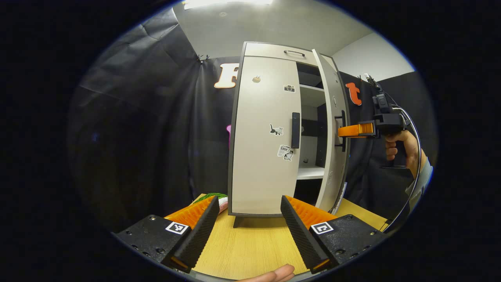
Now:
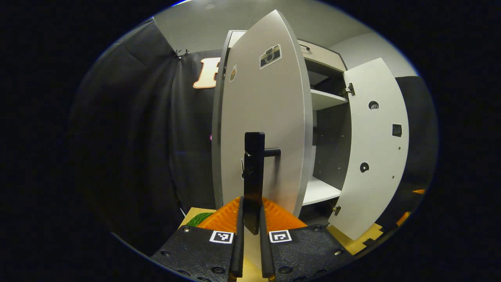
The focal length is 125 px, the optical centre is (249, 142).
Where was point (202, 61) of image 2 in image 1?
[221, 66]
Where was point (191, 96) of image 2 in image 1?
[211, 94]
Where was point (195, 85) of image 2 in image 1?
[215, 85]
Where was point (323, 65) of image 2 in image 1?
[314, 67]
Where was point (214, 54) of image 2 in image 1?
[231, 60]
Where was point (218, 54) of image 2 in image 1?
[235, 60]
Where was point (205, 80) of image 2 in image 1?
[224, 81]
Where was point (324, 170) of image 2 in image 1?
[324, 157]
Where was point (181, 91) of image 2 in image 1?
[204, 90]
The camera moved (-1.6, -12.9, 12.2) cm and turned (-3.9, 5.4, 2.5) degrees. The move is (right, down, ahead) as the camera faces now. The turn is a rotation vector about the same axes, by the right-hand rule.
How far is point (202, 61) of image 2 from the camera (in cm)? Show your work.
Same point in image 1: (221, 66)
Lens distortion: too large to triangulate
Depth by eye ≈ 65.6 cm
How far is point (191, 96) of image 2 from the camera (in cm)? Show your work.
Same point in image 1: (211, 94)
Lens distortion: too large to triangulate
Depth by eye ≈ 68.0 cm
